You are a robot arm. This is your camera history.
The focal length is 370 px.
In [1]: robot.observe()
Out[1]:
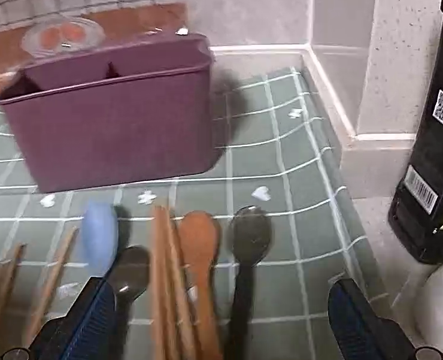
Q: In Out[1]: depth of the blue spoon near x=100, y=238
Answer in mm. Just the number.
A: 270
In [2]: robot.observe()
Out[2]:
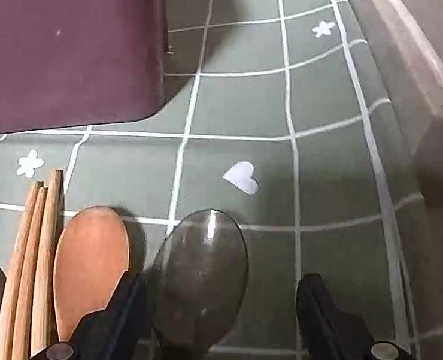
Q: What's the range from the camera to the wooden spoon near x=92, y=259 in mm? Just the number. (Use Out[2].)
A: 124
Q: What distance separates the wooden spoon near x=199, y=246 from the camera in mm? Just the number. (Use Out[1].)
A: 269
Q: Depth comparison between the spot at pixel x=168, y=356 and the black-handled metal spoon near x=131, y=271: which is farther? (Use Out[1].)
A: black-handled metal spoon near x=131, y=271
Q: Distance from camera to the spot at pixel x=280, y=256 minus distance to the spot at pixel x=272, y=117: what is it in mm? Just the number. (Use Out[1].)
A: -122
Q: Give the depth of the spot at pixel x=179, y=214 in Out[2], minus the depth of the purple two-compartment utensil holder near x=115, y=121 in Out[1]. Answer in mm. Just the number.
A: -147
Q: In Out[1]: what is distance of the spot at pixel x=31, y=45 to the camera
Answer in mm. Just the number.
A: 421
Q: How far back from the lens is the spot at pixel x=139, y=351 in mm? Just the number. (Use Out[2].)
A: 113
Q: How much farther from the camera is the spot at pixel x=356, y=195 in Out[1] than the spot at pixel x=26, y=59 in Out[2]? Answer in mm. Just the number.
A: 166
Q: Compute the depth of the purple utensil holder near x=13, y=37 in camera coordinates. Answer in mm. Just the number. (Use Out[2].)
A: 128
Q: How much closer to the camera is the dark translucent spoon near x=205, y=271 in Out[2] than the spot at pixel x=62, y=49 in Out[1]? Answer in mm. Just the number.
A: 302
